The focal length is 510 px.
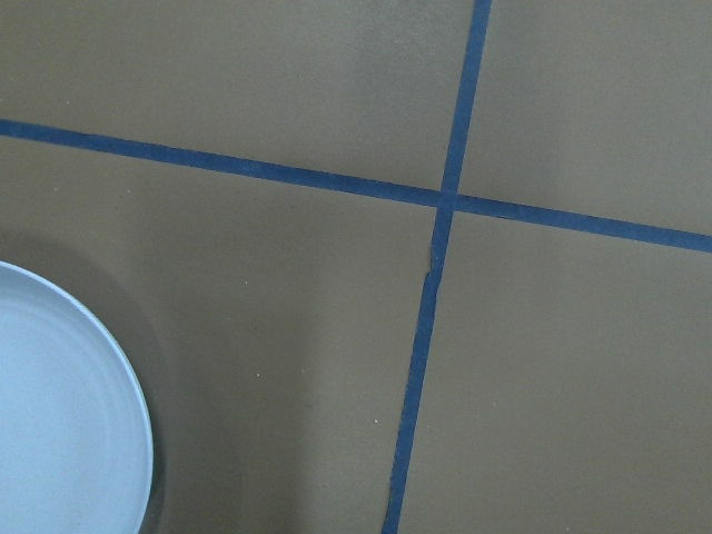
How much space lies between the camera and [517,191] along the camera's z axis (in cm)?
31.3

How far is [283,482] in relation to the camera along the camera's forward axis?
32.2 cm

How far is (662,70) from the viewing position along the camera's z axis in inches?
12.19

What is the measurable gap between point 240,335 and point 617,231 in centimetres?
23.9

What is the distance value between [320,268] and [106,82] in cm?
17.3

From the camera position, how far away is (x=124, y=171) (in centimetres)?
31.5

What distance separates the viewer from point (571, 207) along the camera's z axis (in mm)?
313

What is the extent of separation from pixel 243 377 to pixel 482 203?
0.598 feet

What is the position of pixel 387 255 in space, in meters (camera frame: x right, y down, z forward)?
(0.019, -0.006, 0.316)

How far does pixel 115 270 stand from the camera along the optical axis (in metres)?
0.317

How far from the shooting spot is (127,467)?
1.010 ft

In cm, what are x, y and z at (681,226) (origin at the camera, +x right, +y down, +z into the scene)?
(19.8, -2.4, 31.3)

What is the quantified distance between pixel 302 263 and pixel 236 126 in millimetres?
92

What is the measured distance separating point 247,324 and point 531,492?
0.673 feet

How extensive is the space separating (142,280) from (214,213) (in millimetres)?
61

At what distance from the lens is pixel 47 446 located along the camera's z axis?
0.313 metres

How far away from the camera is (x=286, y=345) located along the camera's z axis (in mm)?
318

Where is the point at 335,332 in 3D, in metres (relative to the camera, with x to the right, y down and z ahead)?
(-0.014, 0.041, 0.318)
